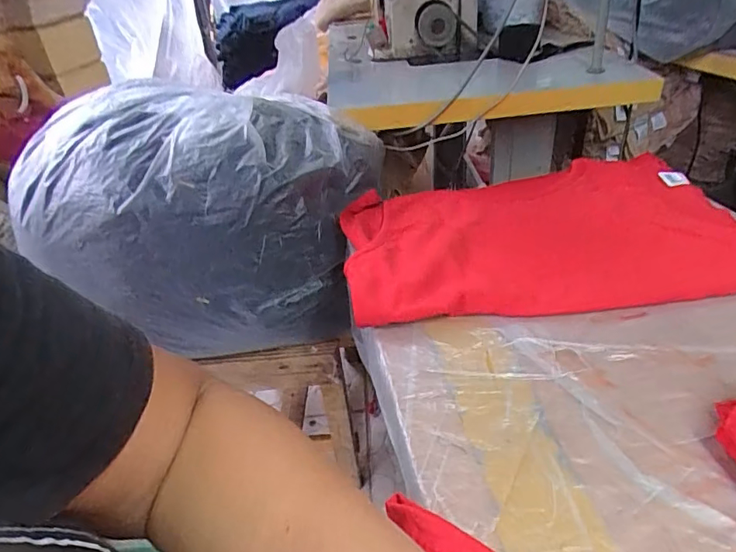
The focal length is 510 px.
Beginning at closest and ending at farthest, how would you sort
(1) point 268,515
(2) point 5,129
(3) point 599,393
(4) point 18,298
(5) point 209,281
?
(4) point 18,298, (1) point 268,515, (3) point 599,393, (5) point 209,281, (2) point 5,129

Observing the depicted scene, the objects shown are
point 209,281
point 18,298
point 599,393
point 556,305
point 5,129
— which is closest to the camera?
point 18,298

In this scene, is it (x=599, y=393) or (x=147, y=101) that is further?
(x=147, y=101)

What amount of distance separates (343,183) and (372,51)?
1.281 feet

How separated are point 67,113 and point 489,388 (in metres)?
0.71

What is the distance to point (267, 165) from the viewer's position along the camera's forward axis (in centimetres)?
66.4

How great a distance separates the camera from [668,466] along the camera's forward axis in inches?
13.87

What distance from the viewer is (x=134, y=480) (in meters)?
0.24

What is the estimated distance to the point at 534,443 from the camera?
1.250ft

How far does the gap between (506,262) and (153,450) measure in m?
0.42

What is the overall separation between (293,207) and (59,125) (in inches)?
14.54

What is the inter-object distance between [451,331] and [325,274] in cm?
28.1

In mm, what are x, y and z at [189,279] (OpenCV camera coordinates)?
(-235, 5, 693)

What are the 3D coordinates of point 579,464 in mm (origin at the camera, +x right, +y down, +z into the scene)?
(157, 140, 363)

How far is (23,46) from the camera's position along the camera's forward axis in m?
1.63

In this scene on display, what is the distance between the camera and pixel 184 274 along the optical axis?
68.9cm

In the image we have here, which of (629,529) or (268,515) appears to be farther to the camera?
(629,529)

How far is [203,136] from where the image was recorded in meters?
0.68

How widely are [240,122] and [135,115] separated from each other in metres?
0.15

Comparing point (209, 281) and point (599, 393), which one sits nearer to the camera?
point (599, 393)

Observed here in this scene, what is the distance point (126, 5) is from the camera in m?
2.12

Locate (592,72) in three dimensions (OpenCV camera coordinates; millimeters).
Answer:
(376, -341, 821)

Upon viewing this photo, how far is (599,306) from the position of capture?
50.7cm
